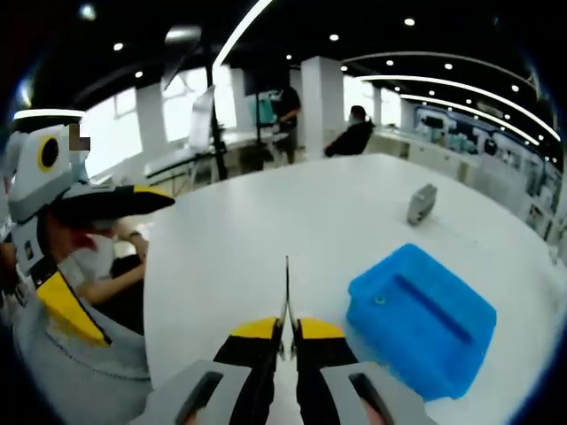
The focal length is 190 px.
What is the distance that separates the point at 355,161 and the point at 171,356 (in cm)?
88.6

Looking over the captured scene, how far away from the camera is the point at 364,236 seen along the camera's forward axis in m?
0.319

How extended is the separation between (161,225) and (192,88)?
3600 mm

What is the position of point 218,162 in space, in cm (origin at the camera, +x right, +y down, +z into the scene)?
(-29.7, -27.8, 75.4)

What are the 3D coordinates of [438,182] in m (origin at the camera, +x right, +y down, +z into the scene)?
(0.616, -0.174, 0.562)

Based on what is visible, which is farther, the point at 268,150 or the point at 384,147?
the point at 384,147

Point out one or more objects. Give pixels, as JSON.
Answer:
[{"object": "tweezers", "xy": [287, 288]}]

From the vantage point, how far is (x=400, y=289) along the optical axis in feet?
0.695

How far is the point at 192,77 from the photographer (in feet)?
7.746

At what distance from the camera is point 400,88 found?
3.664 meters

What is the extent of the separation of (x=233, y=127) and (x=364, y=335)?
403.1cm

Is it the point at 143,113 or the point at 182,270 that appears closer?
the point at 182,270

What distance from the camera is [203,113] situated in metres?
0.563

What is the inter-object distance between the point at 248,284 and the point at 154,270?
0.184 meters

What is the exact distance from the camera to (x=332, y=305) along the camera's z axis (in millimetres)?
209

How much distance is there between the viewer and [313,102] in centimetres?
304.7

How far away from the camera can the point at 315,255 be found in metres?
0.289
